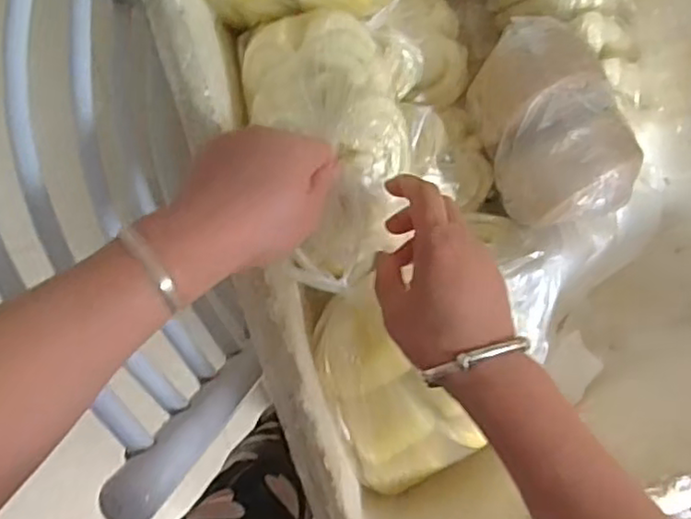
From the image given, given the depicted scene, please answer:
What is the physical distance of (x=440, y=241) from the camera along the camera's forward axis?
0.369 m

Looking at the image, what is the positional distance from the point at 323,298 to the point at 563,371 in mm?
257

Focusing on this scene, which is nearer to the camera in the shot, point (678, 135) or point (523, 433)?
point (523, 433)

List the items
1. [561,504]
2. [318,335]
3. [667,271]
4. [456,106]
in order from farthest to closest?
[667,271] → [456,106] → [318,335] → [561,504]

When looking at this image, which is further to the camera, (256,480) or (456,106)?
(256,480)

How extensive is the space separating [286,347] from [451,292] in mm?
146

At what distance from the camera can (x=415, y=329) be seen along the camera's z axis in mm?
367

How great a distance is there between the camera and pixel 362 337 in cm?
47.9

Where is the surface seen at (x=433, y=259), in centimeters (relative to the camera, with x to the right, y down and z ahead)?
(5.0, 0.0, 36.6)

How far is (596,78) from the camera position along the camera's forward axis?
544 millimetres

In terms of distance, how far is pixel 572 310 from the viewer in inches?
25.74

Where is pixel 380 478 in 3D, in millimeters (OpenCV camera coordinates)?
(30, 171, 526)

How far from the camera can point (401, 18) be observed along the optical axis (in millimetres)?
588

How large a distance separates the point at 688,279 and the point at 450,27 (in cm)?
36.9

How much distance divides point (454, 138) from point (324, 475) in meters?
0.328

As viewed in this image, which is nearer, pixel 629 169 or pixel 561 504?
pixel 561 504

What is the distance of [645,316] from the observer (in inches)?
27.78

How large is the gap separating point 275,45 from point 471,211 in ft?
0.844

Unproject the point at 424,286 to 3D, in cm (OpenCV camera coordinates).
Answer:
(4.5, 1.5, 36.6)

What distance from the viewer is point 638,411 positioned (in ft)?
1.826

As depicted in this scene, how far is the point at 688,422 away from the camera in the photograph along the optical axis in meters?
0.513

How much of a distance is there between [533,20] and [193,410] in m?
0.417

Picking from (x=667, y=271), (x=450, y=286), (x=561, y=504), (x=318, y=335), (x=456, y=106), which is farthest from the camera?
(x=667, y=271)
